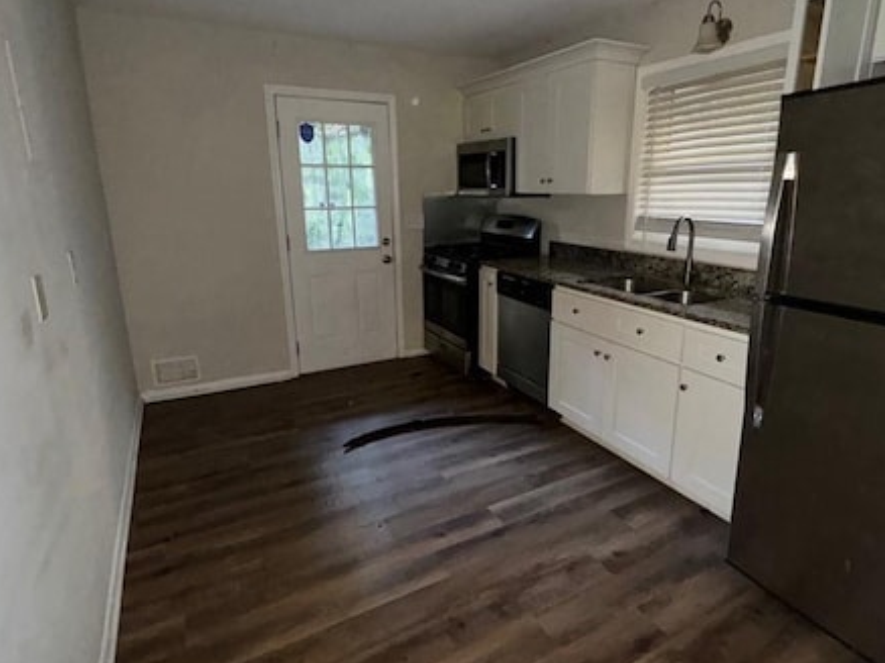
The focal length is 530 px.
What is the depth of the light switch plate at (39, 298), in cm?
146.6
